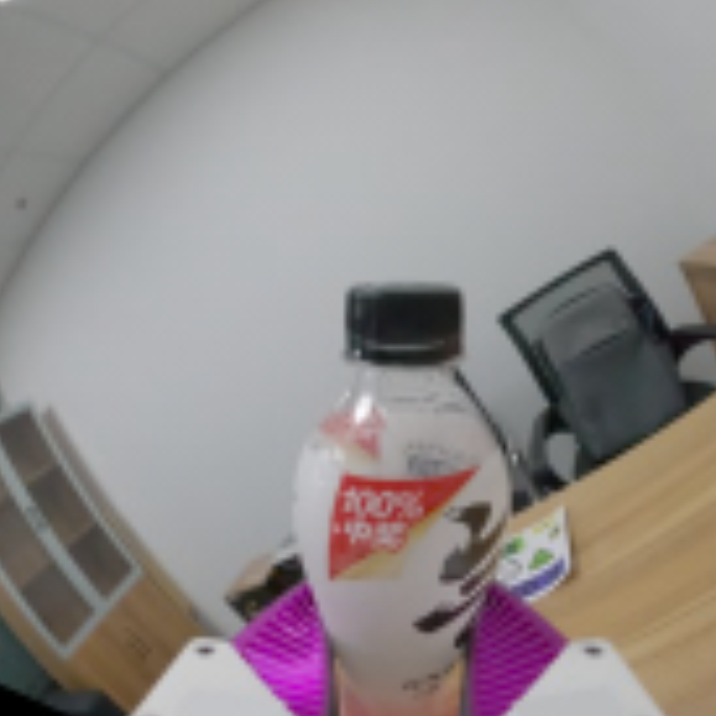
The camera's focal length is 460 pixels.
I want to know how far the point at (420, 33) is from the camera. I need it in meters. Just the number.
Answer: 1.461
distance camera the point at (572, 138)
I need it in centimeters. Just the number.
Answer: 142.6
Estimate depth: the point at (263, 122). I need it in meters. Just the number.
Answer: 1.649
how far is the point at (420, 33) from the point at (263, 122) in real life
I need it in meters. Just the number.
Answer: 0.720
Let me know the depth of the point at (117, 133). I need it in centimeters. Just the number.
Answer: 176.6
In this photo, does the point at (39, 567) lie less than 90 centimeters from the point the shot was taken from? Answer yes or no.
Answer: no
